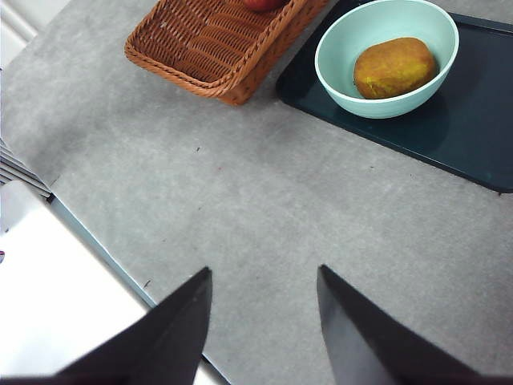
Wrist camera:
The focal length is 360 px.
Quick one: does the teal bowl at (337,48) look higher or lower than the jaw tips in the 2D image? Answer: Higher.
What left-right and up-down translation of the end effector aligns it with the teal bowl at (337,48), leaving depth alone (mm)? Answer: Right 73 millimeters, up 74 millimeters.
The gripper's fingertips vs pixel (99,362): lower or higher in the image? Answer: Higher.
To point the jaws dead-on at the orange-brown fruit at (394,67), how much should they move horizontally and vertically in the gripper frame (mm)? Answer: Right 115 millimeters, up 58 millimeters.
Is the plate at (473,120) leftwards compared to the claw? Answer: No.
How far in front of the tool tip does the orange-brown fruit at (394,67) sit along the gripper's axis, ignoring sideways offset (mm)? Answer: Around 233 millimeters.
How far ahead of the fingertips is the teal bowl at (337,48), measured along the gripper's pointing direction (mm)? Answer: Around 281 millimeters.
